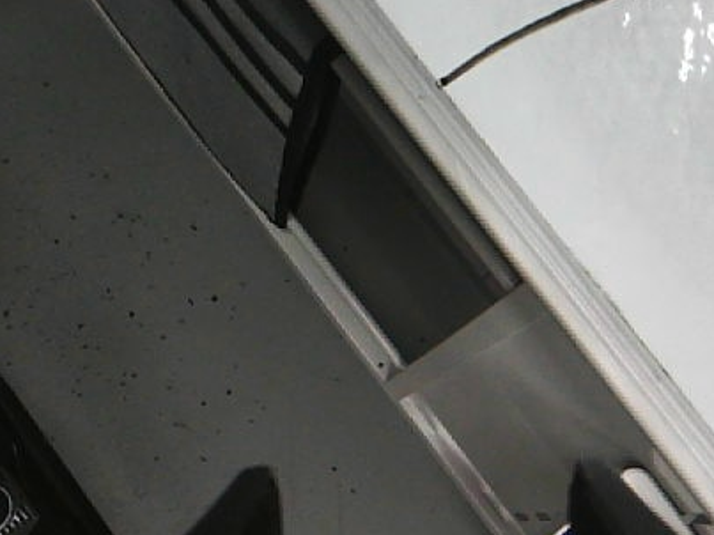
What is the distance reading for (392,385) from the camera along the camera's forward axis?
69.0cm

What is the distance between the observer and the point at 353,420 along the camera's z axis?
1110 mm

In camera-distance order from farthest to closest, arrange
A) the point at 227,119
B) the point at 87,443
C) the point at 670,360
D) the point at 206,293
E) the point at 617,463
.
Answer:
the point at 206,293 → the point at 87,443 → the point at 227,119 → the point at 617,463 → the point at 670,360

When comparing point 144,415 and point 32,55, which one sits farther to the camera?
point 32,55

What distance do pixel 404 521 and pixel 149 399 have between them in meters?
0.35

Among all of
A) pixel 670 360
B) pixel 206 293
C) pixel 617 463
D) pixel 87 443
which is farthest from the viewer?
pixel 206 293

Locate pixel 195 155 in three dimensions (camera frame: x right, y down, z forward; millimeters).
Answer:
(-211, -148, 1171)

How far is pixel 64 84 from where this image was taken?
3.834 ft

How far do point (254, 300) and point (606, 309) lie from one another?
0.85 metres

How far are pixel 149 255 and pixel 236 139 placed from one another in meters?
0.52

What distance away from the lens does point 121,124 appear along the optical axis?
116.7 cm

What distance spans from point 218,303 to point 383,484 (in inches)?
12.22

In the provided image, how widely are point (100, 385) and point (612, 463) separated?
74.7cm

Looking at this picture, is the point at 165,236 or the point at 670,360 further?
the point at 165,236

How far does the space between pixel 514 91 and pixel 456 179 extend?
1.51 inches

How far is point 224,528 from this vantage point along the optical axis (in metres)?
0.09

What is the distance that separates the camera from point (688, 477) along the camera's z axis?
30.1 centimetres

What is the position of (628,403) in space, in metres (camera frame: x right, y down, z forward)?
(0.098, 0.049, 0.306)

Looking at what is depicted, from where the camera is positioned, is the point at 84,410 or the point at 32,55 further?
the point at 32,55

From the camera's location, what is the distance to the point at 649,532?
0.09 meters

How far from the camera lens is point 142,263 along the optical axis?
1.12m

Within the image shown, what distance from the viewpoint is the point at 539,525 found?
626 mm

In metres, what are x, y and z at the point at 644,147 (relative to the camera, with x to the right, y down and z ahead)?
(0.096, -0.040, 0.286)
